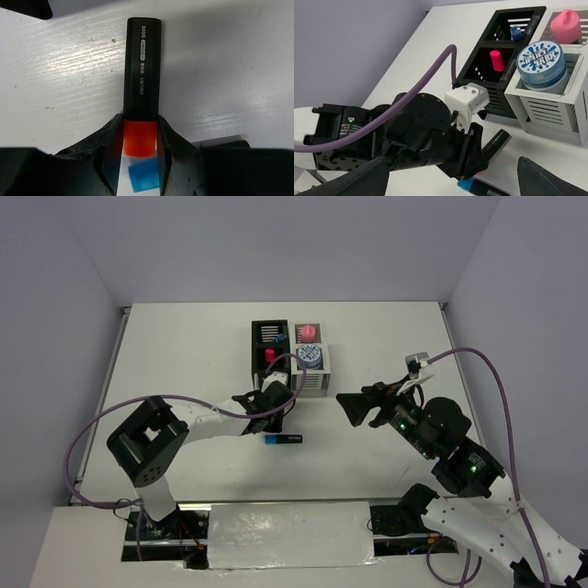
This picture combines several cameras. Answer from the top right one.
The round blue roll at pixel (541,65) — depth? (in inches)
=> Roughly 13.3 inches
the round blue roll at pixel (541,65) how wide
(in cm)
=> Roughly 6.2 centimetres
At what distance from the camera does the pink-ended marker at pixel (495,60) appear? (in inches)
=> Roughly 17.9 inches
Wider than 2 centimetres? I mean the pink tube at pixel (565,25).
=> Yes
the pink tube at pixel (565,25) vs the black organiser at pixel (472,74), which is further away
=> The black organiser
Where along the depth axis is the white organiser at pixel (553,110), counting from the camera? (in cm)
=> Roughly 38.8 centimetres
